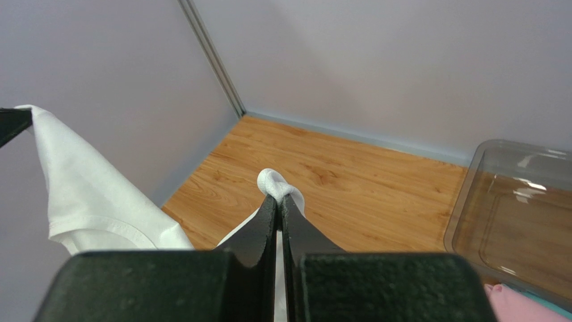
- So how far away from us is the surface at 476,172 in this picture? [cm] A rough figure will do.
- 59 centimeters, roughly.
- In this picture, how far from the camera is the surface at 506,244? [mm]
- Roughly 558 millimeters.
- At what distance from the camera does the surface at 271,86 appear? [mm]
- Its depth is about 925 millimeters.
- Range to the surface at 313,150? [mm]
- I'd say 871 millimeters.
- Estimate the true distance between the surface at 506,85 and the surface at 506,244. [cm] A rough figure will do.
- It comes to 31 centimeters.
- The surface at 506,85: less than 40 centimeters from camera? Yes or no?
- no
